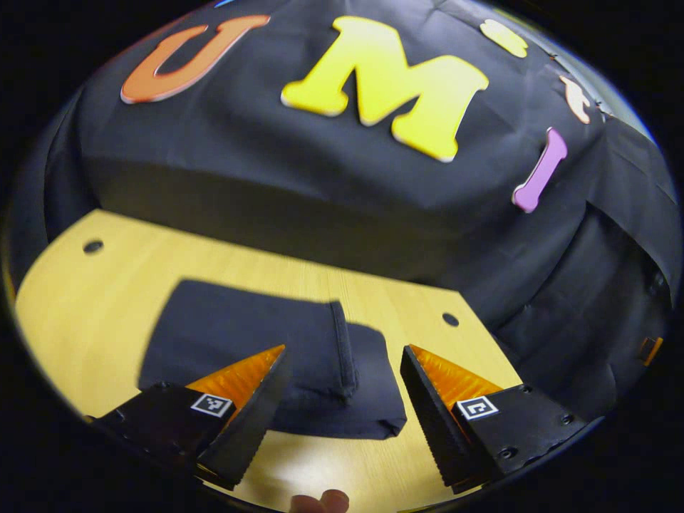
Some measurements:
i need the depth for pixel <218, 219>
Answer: The depth of pixel <218, 219> is 39.2 centimetres.
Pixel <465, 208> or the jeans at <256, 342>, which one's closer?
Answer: Between the jeans at <256, 342> and pixel <465, 208>, the one that comes first in depth is the jeans at <256, 342>.
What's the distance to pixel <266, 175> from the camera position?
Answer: In this image, the depth of pixel <266, 175> is roughly 34.5 centimetres.
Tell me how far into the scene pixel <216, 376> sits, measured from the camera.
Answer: From where the picture was taken, pixel <216, 376> is about 9.5 centimetres away.
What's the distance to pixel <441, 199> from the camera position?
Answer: From where the picture was taken, pixel <441, 199> is about 40.4 centimetres away.
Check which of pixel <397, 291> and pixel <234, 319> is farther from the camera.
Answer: Of the two, pixel <397, 291> and pixel <234, 319>, the farther is pixel <397, 291>.
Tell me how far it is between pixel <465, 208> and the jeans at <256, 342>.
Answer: Pixel <465, 208> and the jeans at <256, 342> are 48.4 centimetres apart.
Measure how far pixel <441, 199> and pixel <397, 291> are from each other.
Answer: The direct distance between pixel <441, 199> and pixel <397, 291> works out to 27.8 centimetres.
